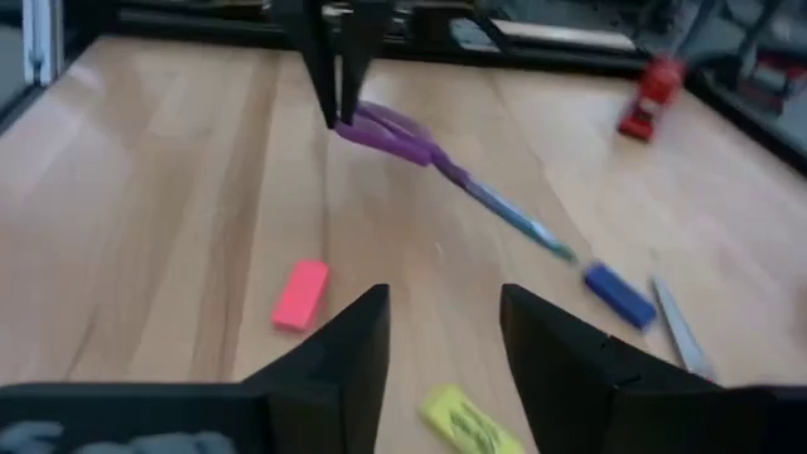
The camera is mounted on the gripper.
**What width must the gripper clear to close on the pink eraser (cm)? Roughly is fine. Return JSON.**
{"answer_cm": 2}

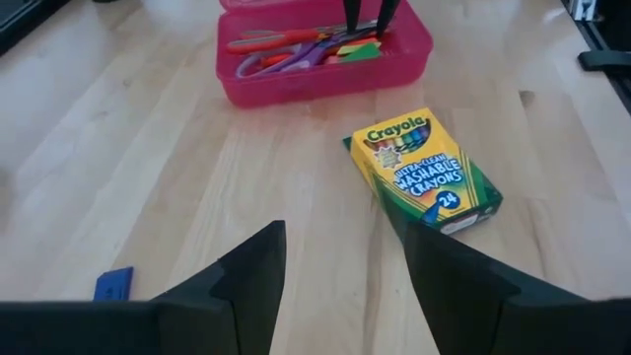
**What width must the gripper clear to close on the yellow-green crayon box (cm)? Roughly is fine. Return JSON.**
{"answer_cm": 7}

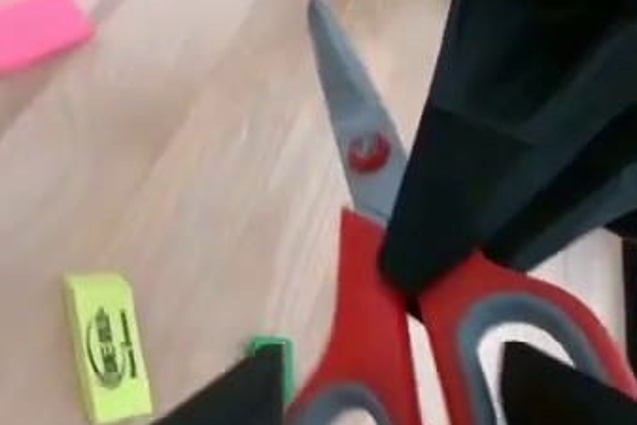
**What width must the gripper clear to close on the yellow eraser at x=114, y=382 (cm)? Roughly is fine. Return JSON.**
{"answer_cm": 2}

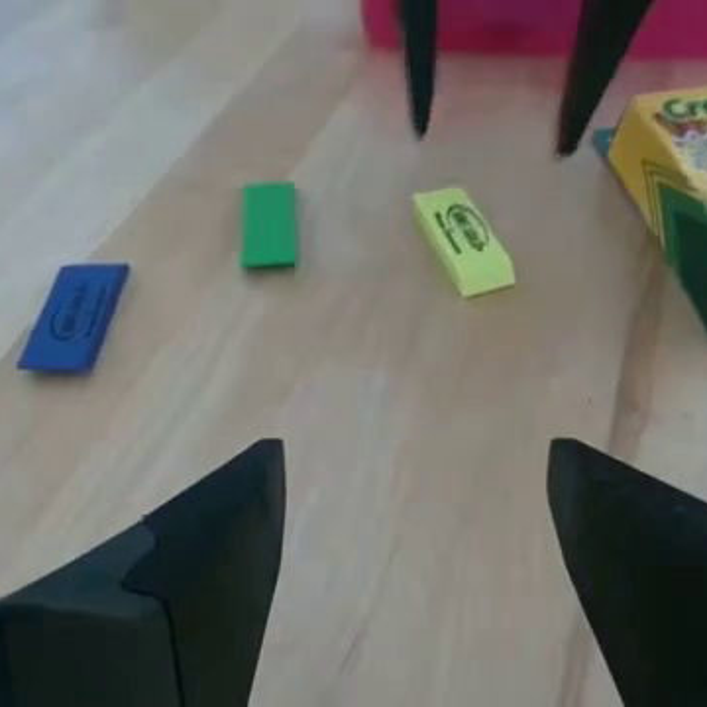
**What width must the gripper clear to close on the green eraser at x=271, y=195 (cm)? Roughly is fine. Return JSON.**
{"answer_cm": 2}

